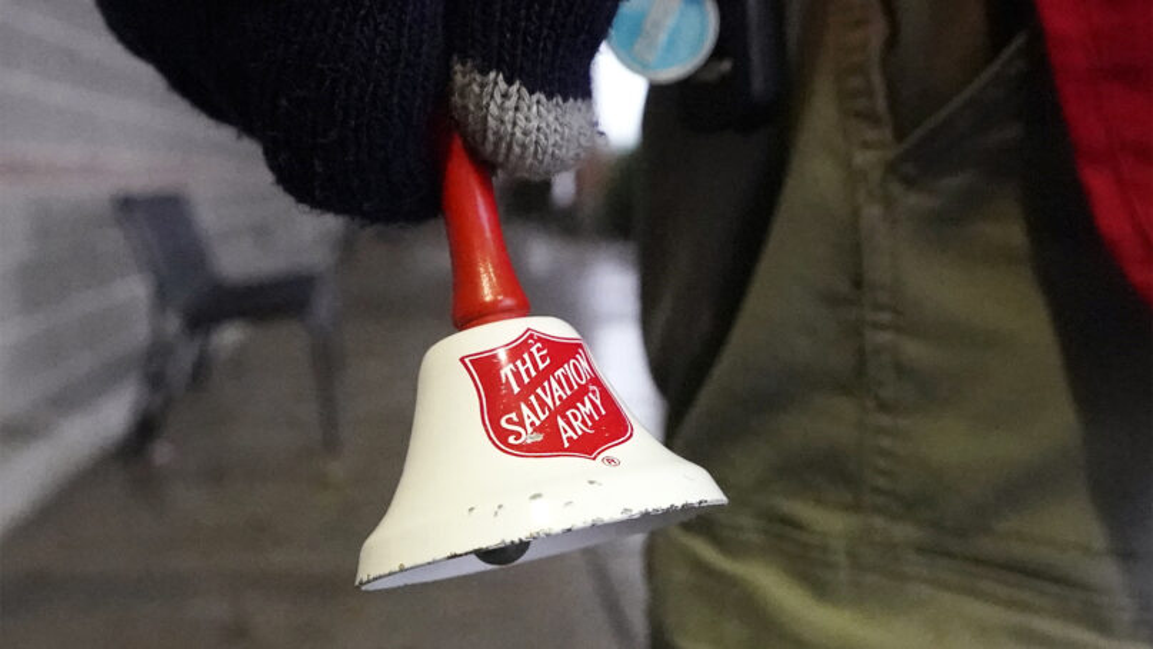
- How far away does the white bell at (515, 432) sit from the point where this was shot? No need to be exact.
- 11in.
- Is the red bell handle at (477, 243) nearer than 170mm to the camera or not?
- No.
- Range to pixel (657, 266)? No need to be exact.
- 15in.
